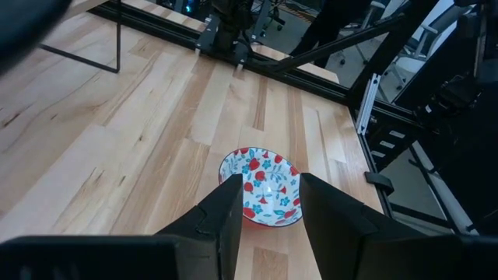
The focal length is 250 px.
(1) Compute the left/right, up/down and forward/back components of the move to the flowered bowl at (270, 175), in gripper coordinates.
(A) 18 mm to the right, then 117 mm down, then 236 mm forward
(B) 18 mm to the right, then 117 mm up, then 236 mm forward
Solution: (A) 18 mm to the right, then 117 mm down, then 236 mm forward
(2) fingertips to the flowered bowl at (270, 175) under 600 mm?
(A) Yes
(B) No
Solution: (A) Yes
